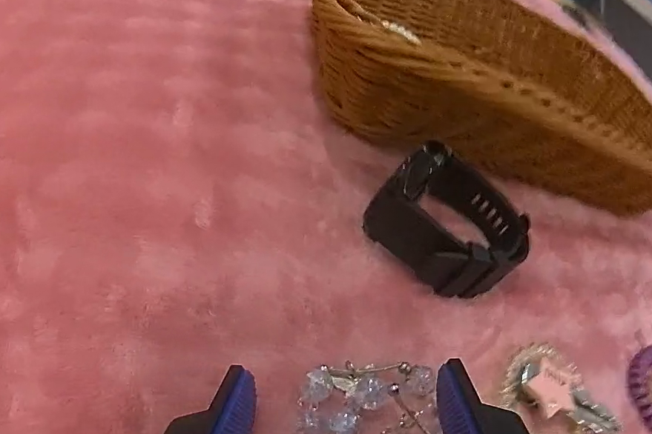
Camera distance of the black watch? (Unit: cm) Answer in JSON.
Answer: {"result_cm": 16.1}
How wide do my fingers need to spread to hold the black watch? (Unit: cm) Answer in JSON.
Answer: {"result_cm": 5.6}
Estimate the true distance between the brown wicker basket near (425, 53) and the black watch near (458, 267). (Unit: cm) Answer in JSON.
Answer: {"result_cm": 7.9}
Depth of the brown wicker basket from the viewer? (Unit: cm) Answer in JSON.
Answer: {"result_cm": 15.3}
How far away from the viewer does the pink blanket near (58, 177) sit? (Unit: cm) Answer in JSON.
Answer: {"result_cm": 13.7}
